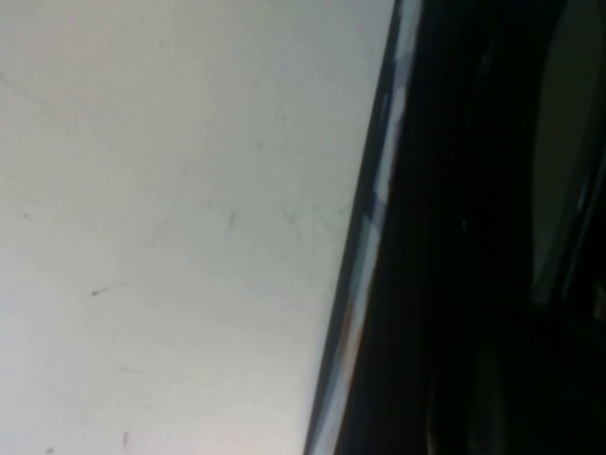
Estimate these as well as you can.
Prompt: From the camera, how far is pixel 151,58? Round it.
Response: Approximately 16 centimeters.

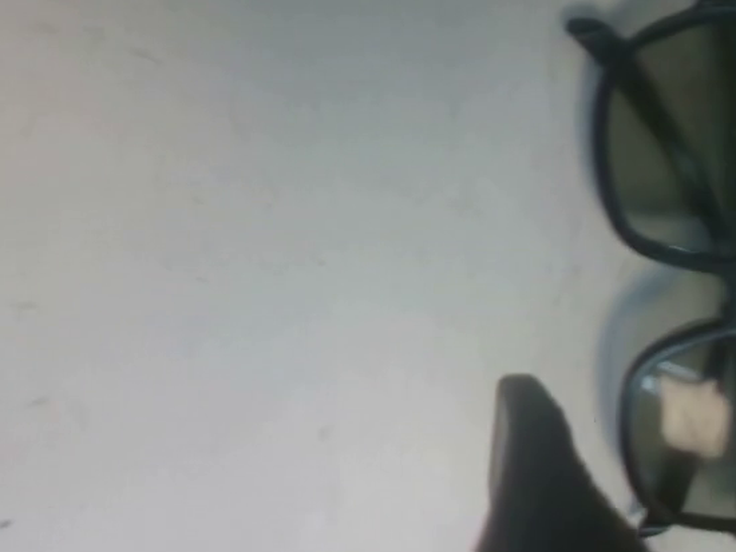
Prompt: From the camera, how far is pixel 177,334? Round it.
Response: Approximately 22 centimeters.

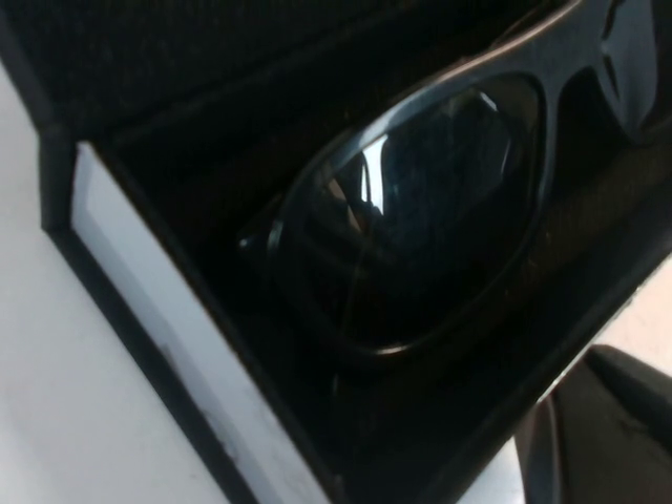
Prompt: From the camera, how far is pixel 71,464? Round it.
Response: Approximately 10 centimeters.

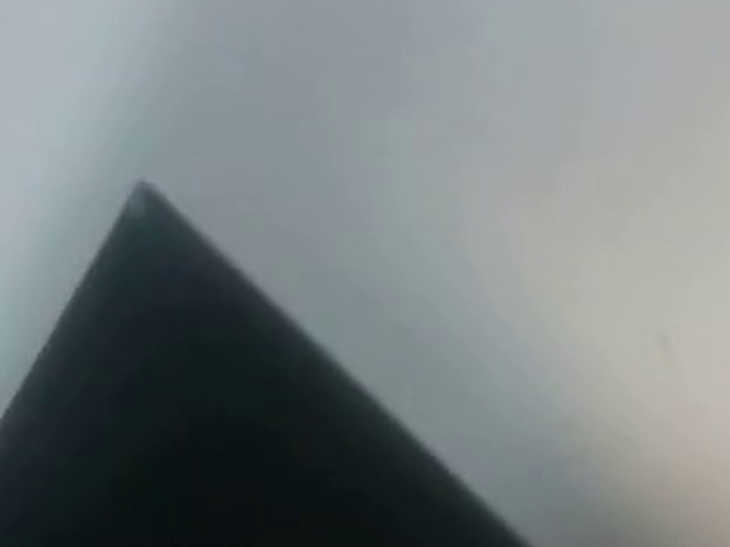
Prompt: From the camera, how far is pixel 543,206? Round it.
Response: Approximately 21 centimeters.

